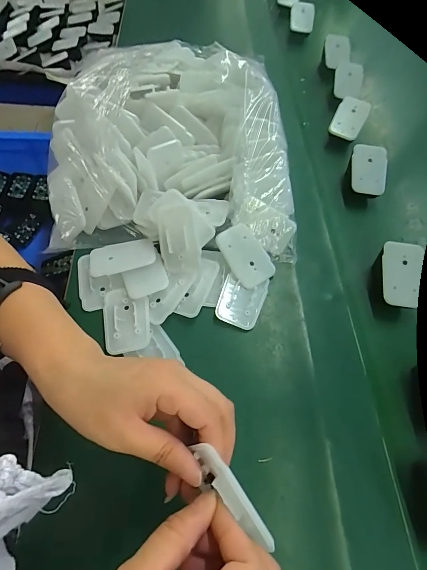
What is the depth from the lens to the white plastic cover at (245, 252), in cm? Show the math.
Edges: (229, 228), (262, 282)
True span across the line of sight ≈ 6.9 cm
Apparent span = √((262 − 229)² + (282 − 228)²) = 63 px
Focal length ≈ 330 px
Depth = focal length × true span / apparent span = 330 × 6.9 / 63 = 36.1 cm
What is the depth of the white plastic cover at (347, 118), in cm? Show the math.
Edges: (359, 99), (340, 138)
True span across the line of sight ≈ 6.1 cm
Apparent span = √((359 − 340)² + (138 − 99)²) = 43 px
Depth = focal length × true span / apparent span = 330 × 6.1 / 43 = 46.8 cm
